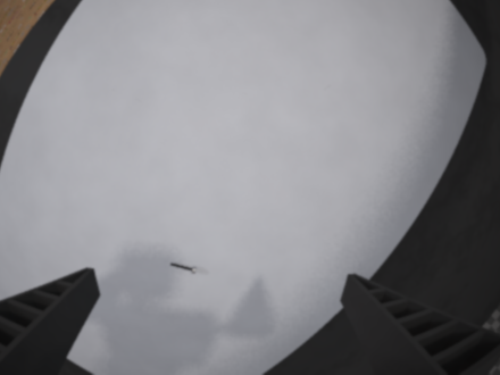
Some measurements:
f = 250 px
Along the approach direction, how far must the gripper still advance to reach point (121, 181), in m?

About 0.08 m

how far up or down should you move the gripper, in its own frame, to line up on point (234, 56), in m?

0.11 m up

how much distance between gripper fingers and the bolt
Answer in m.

About 0.09 m

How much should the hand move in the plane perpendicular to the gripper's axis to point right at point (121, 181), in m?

0.07 m to the left and 0.02 m up

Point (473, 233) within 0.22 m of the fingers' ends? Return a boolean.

False

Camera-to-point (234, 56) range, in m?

About 0.15 m

